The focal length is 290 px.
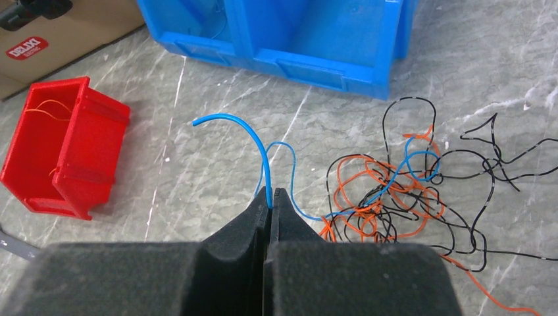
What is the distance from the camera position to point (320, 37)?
1.125 ft

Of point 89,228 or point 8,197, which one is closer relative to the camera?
point 89,228

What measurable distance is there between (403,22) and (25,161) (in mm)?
502

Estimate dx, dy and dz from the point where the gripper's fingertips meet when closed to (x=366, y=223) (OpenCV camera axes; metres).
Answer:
(0.085, 0.045, 0.123)

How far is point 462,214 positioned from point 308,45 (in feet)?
0.804

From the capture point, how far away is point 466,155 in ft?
0.845

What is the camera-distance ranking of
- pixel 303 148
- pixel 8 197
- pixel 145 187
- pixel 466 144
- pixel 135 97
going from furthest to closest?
pixel 8 197
pixel 135 97
pixel 145 187
pixel 303 148
pixel 466 144

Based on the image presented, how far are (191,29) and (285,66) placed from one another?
193 millimetres

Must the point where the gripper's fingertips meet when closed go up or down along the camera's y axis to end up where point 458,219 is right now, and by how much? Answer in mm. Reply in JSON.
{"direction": "down", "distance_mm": 36}

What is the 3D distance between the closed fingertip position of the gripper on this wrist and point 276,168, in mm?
173

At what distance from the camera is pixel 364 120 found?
300mm

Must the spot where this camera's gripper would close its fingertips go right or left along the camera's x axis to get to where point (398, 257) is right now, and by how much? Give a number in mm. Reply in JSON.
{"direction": "right", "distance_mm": 19}

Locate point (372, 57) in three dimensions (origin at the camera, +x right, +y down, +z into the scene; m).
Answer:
(0.097, -0.109, 0.312)

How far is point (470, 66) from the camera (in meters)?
0.276

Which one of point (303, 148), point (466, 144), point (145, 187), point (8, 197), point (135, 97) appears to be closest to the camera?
point (466, 144)

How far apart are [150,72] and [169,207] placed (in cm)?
22.1

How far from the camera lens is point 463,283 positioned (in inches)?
9.21

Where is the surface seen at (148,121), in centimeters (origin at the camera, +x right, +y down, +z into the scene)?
(-19.8, -5.1, 41.5)

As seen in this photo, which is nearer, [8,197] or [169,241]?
[169,241]

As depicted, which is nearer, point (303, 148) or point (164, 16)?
point (303, 148)

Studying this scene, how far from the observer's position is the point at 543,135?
241mm

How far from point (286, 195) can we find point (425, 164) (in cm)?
19.2

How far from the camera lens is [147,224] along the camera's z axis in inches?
14.42

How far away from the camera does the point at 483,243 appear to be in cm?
23.6

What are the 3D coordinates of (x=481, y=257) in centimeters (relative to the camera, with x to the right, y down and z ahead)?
(16.3, 8.4, 23.4)

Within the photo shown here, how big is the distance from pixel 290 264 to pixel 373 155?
271mm

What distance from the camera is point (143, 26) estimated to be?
0.478 metres
